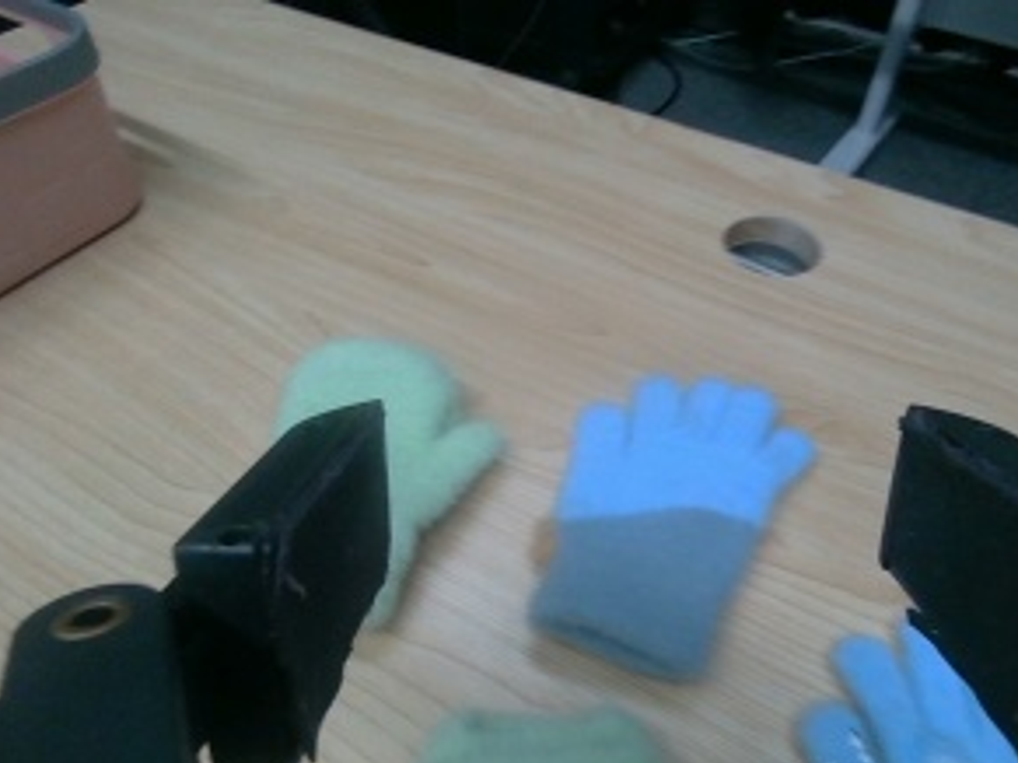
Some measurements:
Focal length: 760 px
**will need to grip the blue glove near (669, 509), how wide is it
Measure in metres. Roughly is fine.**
0.07 metres.

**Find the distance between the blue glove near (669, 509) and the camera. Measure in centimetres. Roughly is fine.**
26 centimetres.

